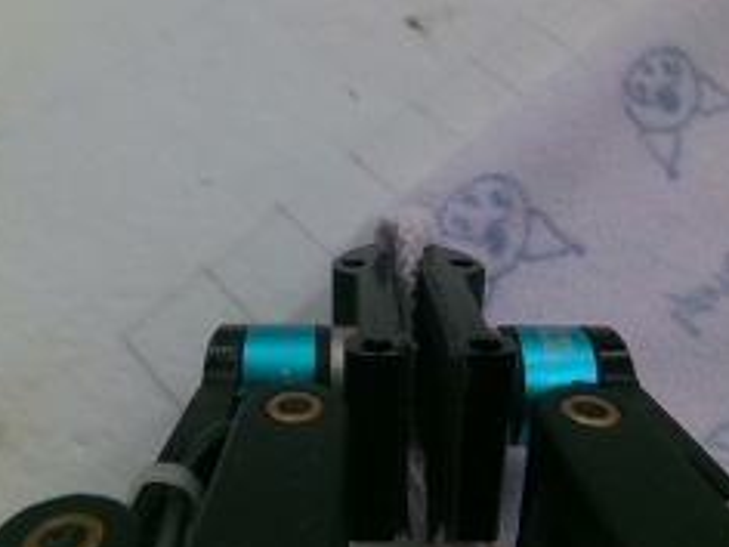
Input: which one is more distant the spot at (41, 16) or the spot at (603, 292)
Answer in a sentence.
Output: The spot at (41, 16) is deeper.
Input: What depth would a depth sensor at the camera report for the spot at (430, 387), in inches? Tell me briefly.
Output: 3.5 inches, roughly.
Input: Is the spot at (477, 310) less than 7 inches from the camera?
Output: Yes
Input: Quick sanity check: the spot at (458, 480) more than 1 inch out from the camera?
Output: Yes
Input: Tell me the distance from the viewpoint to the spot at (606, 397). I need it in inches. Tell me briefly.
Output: Close to 2.9 inches.
